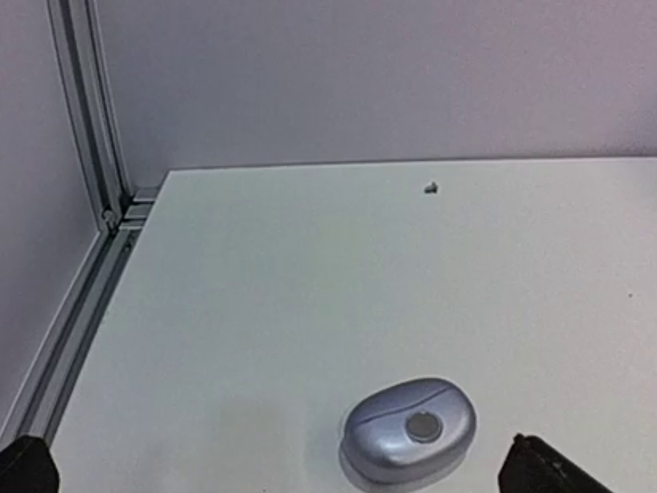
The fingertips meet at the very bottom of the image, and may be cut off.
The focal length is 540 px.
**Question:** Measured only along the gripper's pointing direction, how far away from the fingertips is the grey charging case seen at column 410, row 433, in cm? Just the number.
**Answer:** 9.4

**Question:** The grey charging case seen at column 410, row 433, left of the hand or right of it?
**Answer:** right

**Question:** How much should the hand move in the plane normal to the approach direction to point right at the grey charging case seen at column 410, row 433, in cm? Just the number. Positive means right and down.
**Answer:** (5.9, 10.1)

